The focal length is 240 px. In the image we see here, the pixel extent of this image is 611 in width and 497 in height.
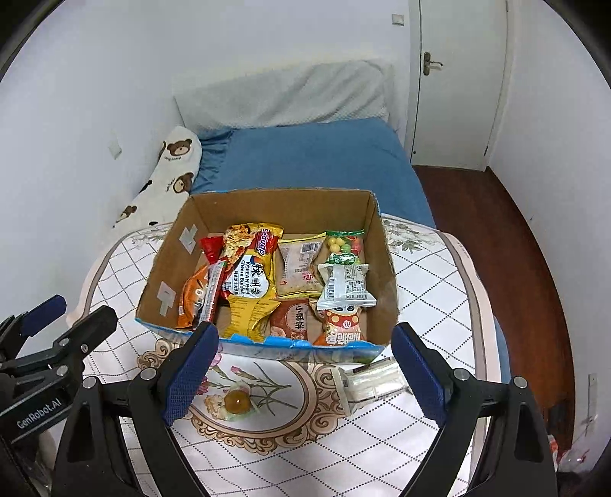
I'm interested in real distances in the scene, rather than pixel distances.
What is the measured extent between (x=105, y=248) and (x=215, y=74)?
1358mm

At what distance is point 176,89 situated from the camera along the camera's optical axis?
115.9cm

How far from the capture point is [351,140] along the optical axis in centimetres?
117.5

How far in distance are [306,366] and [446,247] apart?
0.357 meters

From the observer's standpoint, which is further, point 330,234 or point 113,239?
point 113,239

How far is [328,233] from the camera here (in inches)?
16.32

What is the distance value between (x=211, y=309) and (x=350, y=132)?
1278mm

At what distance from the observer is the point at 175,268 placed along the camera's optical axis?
356mm

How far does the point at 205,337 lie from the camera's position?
93 millimetres

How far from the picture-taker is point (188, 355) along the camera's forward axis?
79mm

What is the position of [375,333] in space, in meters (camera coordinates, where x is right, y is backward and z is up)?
(0.095, -0.291, -0.101)

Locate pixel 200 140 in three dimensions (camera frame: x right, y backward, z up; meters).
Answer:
(-0.743, -1.435, 0.842)

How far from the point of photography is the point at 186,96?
3.980 feet

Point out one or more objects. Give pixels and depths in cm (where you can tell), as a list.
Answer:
- clear-wrapped white packet (370, 382)
- closed door (458, 77)
- cardboard box (267, 213): 41.1 cm
- small wrapped yellow candy (236, 401): 28.9 cm
- yellow noodle pack (256, 263): 37.0 cm

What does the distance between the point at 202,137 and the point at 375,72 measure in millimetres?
1260

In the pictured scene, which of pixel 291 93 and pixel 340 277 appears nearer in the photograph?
pixel 340 277

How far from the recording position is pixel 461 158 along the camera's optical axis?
1.596m

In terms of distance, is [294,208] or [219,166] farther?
[219,166]
